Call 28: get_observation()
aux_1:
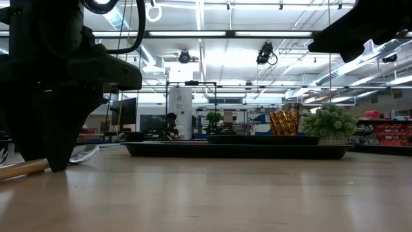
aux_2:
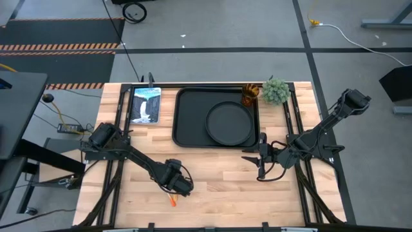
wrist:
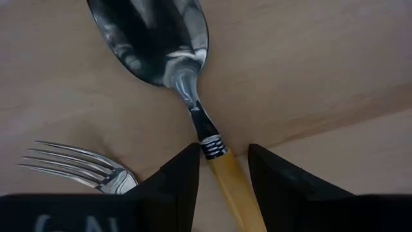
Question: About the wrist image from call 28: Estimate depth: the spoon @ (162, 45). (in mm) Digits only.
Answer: 91

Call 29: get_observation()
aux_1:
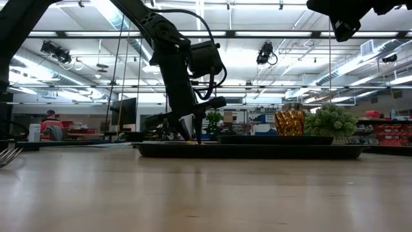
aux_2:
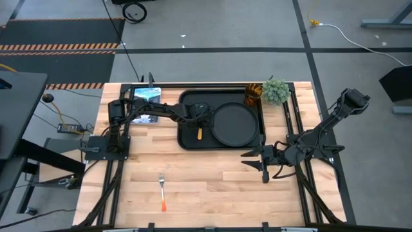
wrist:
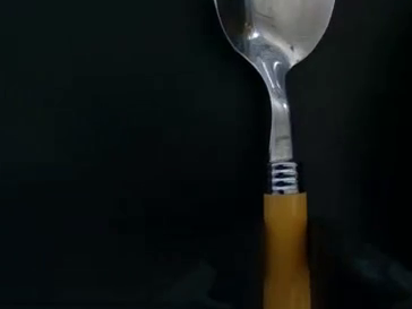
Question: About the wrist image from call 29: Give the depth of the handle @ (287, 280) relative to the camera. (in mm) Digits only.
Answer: 100

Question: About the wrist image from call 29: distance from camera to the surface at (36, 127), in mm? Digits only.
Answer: 103

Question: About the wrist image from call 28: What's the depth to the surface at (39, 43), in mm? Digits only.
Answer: 94

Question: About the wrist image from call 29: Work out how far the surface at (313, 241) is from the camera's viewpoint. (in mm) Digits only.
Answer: 91

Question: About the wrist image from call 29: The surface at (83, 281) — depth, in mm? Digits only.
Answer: 110

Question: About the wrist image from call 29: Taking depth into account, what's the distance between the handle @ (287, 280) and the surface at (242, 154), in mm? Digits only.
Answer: 39

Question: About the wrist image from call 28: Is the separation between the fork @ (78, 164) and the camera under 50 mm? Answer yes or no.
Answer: No.

